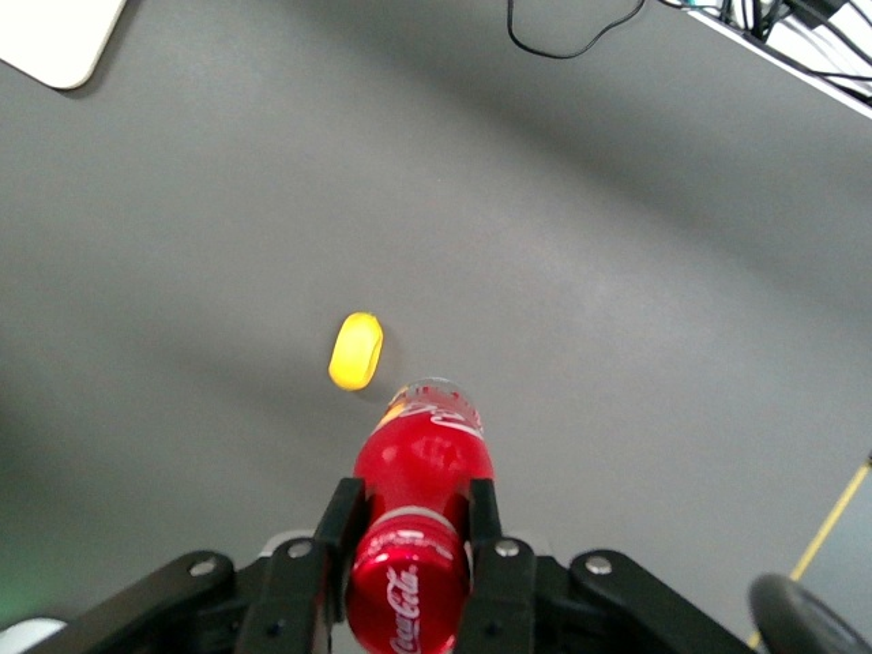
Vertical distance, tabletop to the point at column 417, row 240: 0 cm
